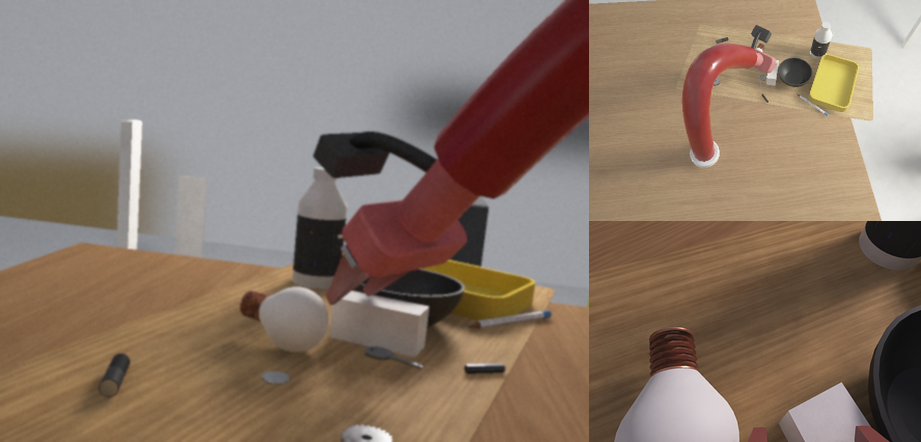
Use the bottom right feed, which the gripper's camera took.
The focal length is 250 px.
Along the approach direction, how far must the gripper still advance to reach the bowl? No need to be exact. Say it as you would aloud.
six centimetres
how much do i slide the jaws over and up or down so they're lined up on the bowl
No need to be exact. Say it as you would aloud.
right nine centimetres, up zero centimetres
